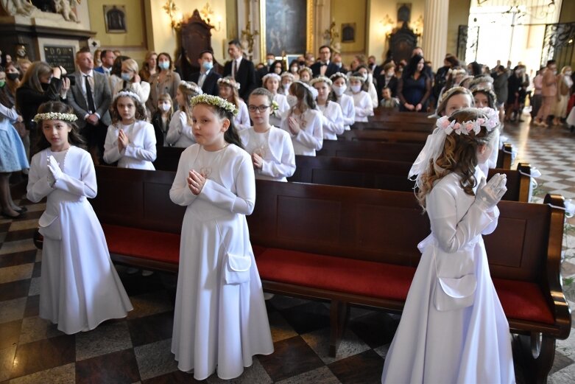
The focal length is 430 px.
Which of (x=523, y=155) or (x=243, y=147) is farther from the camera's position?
(x=523, y=155)

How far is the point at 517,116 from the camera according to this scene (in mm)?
15758

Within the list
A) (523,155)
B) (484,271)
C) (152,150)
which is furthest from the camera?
(523,155)

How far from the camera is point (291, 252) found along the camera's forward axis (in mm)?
3115

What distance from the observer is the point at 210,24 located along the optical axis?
50.1 ft

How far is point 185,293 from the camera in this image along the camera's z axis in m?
2.41

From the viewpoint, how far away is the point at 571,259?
4.14 m

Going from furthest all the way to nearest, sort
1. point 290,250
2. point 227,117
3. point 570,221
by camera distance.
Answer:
point 570,221 → point 290,250 → point 227,117

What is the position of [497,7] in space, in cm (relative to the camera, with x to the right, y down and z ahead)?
(949, -833, 1936)

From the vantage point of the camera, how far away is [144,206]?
3691 millimetres

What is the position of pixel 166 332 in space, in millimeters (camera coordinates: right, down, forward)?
(-849, 983, 2990)

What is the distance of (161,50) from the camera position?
560 inches

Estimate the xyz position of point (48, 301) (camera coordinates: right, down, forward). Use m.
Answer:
(-1.67, 0.76, 3.00)

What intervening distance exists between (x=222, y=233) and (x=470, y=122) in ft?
4.49

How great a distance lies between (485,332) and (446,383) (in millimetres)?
326

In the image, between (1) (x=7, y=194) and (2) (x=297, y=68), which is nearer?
(1) (x=7, y=194)

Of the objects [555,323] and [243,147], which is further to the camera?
[243,147]

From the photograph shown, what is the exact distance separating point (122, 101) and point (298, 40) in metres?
16.0

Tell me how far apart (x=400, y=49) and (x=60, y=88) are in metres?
15.9

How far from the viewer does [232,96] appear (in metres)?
4.72

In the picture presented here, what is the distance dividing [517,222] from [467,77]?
12.3ft

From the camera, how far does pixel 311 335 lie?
2.94 metres

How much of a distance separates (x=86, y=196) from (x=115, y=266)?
142 cm
